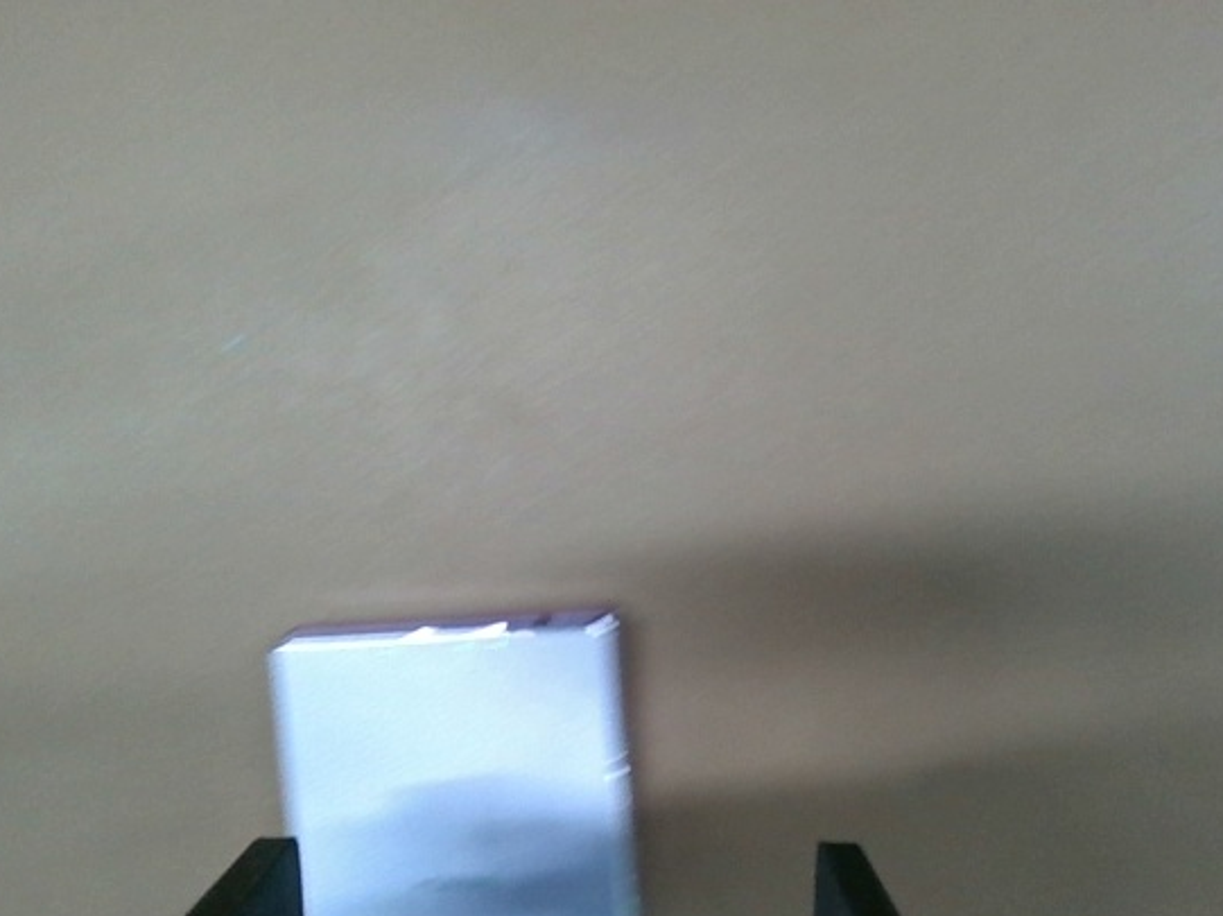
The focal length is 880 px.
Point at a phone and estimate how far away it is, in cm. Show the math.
Pixel: (455, 756)
Opposite edges: (288, 820), (631, 799)
Span in pixels = √((631 − 288)² + (820 − 799)²) = 344 px
Real span ≈ 7.6 cm
Distance from the camera = focal length × real span ÷ span in pixels = 880 × 7.6 ÷ 344 = 19.4 cm
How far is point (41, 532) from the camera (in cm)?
21.1
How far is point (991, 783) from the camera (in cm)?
19.7
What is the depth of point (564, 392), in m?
0.20
